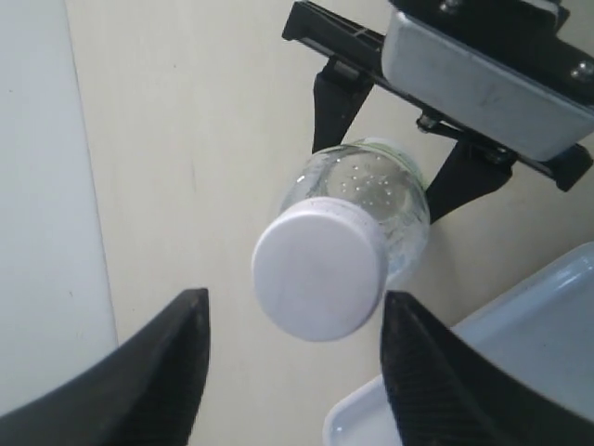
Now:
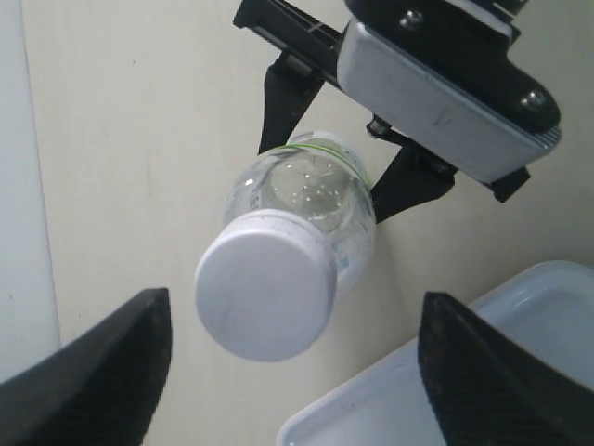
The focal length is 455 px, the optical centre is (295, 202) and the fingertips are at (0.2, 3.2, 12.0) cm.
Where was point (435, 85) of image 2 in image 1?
[479, 65]
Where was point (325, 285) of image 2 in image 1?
[375, 264]
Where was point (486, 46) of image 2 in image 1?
[529, 23]
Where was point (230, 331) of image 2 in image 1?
[285, 310]
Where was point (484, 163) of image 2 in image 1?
[537, 140]
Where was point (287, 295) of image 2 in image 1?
[338, 271]
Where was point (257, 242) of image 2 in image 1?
[310, 223]
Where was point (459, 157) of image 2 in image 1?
[512, 137]
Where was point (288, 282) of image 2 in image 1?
[339, 259]
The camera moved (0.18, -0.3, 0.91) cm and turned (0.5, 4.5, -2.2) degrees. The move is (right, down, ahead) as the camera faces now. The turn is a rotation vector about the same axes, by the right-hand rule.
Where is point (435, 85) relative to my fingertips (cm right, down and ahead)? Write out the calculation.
In image 1: (479, 65)
Lens distortion: small
With the camera's turn undone = (479, 65) rotated by (-0.5, -4.5, 2.2) degrees = (443, 79)
Disparity in x = 443 - 435 = 8 px, too small to triangulate
Depth ≈ 13.3 cm
Right of the camera = (x - centre x) × depth / focal length = (435 - 295) × 13.3 / 455 = 4.1 cm
Down from the camera = (y - centre y) × depth / focal length = (85 - 202) × 13.3 / 455 = -3.4 cm
Offset = (right, down, depth) - fingertips = (4.1, -3.4, 13.3) - (0.2, 3.2, 12.0) = (3.9, -6.6, 1.3) cm
Between the fingers? no
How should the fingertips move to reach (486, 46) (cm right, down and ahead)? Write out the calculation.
In image 1: (529, 23)
Lens distortion: small
With the camera's turn undone = (529, 23) rotated by (-0.5, -4.5, 2.2) degrees = (491, 42)
Disparity in x = 491 - 486 = 5 px, too small to triangulate
Depth ≈ 13.5 cm
Right of the camera = (x - centre x) × depth / focal length = (486 - 295) × 13.5 / 455 = 5.7 cm
Down from the camera = (y - centre y) × depth / focal length = (46 - 202) × 13.5 / 455 = -4.6 cm
Offset = (right, down, depth) - fingertips = (5.7, -4.6, 13.5) - (0.2, 3.2, 12.0) = (5.5, -7.8, 1.5) cm
Between the fingers? no
